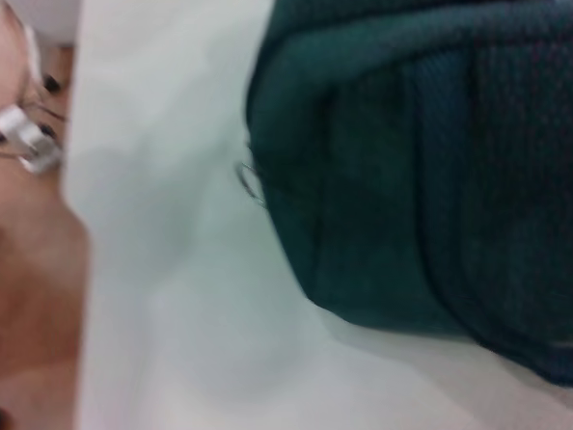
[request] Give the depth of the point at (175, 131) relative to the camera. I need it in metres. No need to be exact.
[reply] 0.42 metres
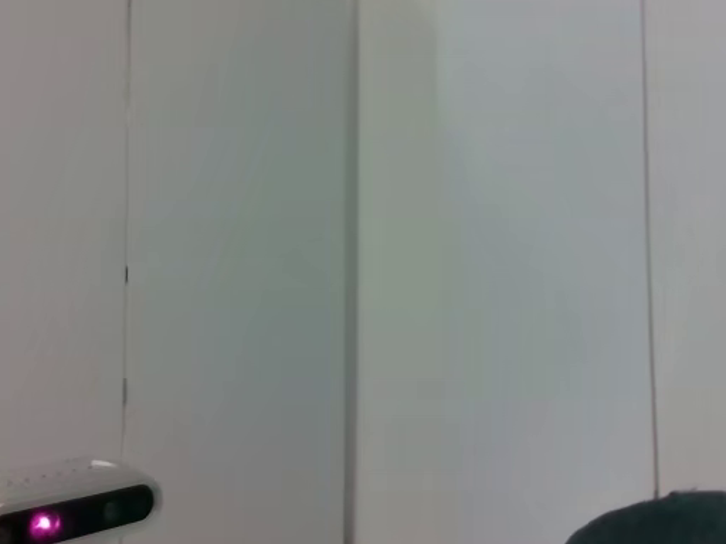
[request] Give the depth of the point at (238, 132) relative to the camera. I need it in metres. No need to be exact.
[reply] 1.38 metres
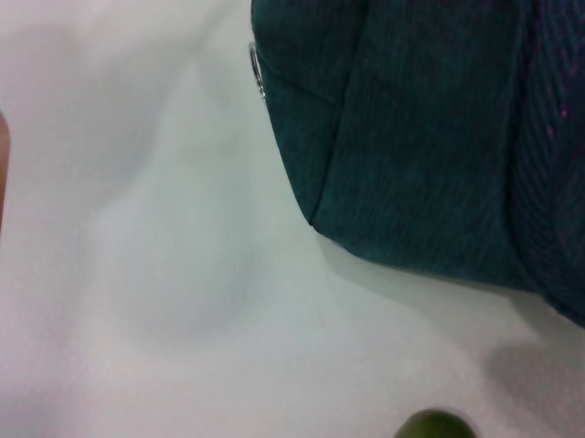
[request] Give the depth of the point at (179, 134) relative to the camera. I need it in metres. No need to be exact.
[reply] 0.30 metres
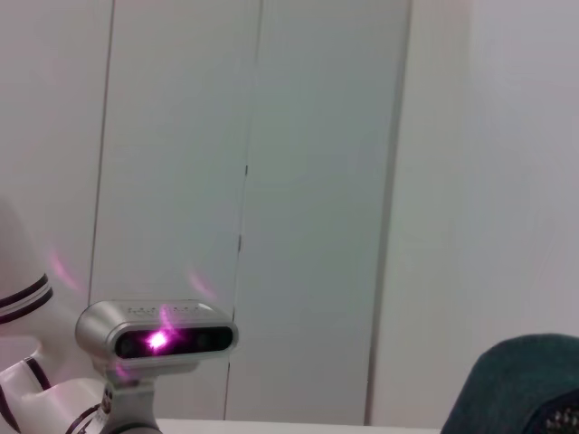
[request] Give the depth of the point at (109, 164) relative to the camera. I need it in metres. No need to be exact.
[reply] 1.34 metres
